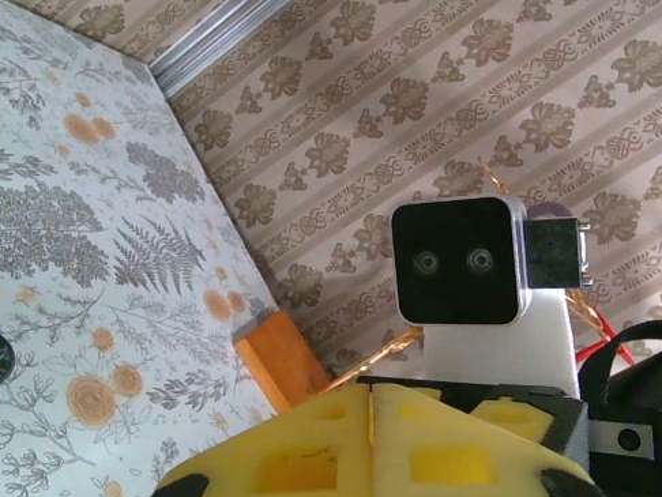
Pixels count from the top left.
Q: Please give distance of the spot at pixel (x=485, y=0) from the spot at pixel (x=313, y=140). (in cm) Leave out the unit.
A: 30.8
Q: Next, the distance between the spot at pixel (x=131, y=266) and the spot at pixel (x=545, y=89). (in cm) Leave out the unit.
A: 54.6
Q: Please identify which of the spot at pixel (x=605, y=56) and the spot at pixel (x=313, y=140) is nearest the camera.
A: spot at pixel (x=605, y=56)
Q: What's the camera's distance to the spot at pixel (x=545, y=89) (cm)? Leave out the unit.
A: 67.2
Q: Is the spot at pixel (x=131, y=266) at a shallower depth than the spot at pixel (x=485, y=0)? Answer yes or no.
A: Yes
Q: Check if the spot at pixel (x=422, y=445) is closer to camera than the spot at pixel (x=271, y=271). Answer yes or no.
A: Yes
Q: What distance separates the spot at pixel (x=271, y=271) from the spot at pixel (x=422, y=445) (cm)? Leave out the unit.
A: 73.8
